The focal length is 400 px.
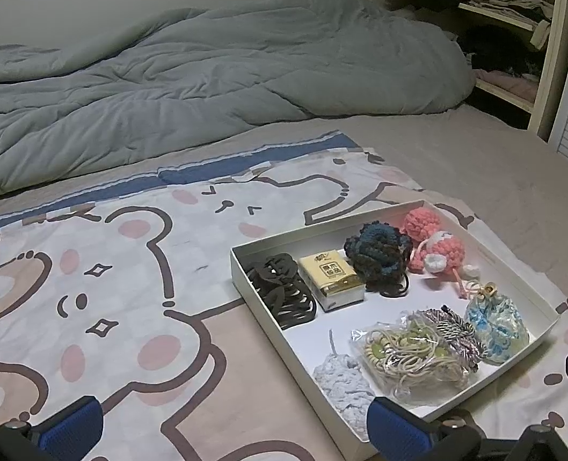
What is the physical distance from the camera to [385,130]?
98.3cm

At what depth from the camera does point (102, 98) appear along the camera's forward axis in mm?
802

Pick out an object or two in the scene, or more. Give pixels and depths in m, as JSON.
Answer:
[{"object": "shallow white tray", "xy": [252, 285], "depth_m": 0.414}, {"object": "bear-print cloth", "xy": [21, 323], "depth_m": 0.399}, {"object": "rumpled grey duvet", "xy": [139, 93], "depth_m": 0.825}]

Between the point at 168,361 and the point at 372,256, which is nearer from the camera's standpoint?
the point at 168,361

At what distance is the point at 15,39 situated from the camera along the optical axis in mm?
925

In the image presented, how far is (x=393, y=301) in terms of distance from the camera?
0.474m

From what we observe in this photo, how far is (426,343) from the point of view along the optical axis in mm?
362

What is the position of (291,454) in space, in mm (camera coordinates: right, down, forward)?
(11, 189, 304)

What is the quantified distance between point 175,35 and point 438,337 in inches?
41.13

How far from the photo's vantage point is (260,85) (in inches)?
35.82

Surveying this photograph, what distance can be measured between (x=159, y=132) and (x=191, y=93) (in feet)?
0.410

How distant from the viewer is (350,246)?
50.7 centimetres

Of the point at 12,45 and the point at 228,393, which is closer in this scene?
the point at 228,393

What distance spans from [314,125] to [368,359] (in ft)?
2.277

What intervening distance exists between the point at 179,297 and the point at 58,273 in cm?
17.5

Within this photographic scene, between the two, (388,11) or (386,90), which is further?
(388,11)

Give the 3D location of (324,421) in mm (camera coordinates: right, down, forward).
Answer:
(39, 166, 326)

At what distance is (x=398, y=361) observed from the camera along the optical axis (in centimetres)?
35.8
